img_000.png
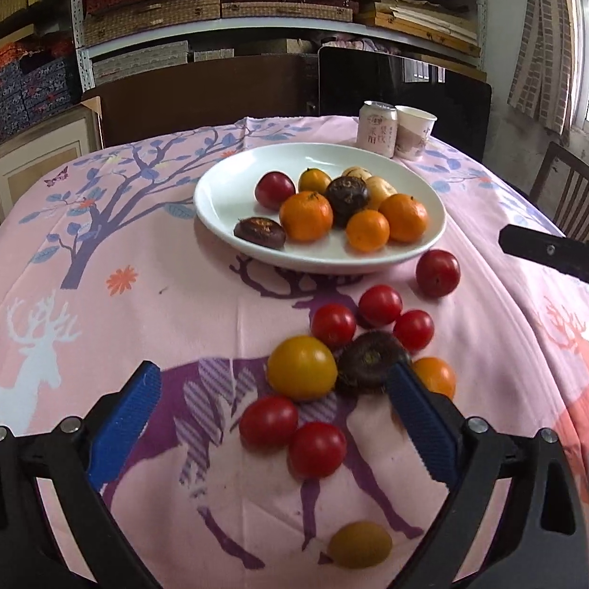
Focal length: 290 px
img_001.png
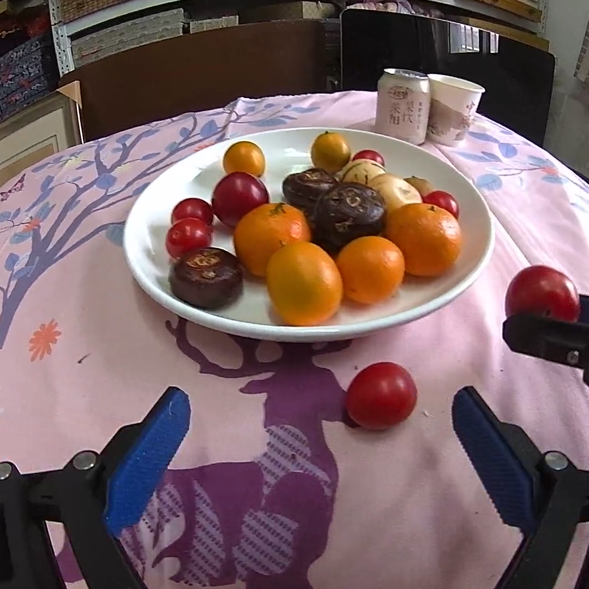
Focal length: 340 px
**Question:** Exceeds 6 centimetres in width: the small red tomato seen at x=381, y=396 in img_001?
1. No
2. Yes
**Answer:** 1. No

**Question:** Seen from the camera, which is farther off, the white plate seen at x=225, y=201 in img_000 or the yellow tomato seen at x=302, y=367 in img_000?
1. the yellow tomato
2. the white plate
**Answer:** 2. the white plate

